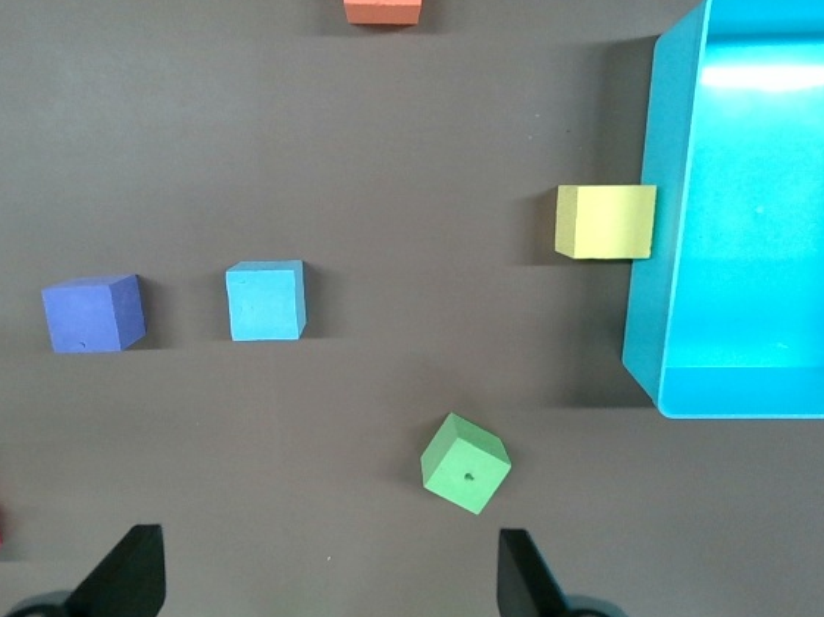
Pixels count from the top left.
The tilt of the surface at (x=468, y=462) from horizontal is 2°.
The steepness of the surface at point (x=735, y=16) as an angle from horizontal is 84°.
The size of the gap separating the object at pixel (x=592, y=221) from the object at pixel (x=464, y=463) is 0.179 meters.
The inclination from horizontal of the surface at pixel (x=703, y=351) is 1°.
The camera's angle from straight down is 13°.
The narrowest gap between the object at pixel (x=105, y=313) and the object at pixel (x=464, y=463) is 0.292 meters.
